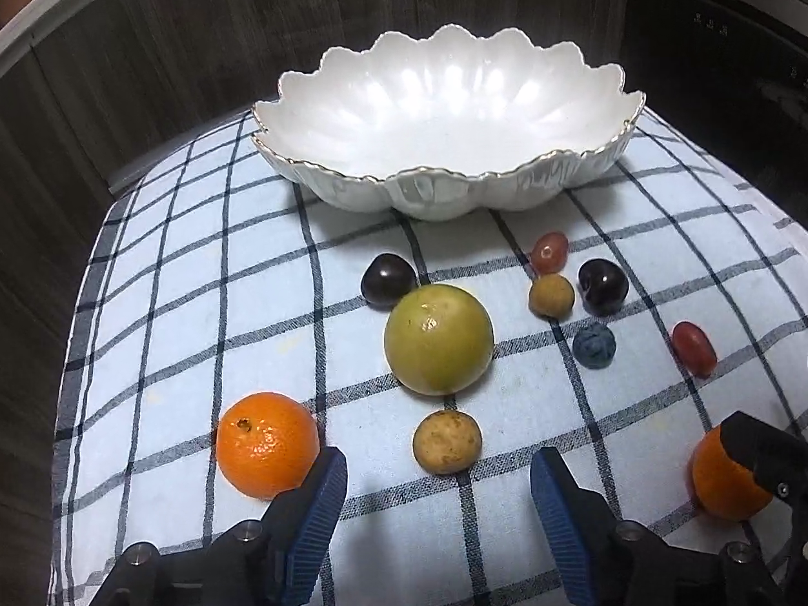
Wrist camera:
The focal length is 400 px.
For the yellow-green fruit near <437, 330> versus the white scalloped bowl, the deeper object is the white scalloped bowl.
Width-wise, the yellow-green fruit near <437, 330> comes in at 0.045 m.
